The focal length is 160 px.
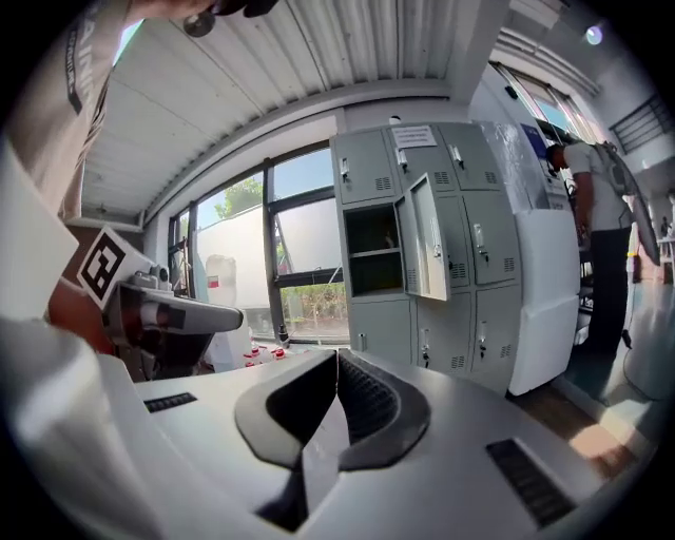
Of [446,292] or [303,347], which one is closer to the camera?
[446,292]

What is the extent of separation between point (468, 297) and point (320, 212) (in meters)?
1.440

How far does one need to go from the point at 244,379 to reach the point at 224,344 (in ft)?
4.786

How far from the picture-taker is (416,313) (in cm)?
65.6

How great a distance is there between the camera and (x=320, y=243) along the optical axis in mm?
1578

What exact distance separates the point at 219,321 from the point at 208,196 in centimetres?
299.9

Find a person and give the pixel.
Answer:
(596, 201)

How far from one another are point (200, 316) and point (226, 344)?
1.332 metres

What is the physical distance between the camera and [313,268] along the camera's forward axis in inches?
62.80

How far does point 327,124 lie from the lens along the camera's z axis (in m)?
1.305

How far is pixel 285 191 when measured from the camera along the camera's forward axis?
66.12 inches

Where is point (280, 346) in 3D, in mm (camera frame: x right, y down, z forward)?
(-601, 788, 1517)

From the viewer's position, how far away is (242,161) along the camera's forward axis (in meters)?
1.607

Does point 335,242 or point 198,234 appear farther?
point 198,234

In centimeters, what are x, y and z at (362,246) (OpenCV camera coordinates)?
(16.2, -16.2, 104.3)

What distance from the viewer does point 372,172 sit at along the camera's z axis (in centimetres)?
69.9

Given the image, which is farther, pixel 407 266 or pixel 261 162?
pixel 261 162

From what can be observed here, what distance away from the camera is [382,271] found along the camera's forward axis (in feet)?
3.433
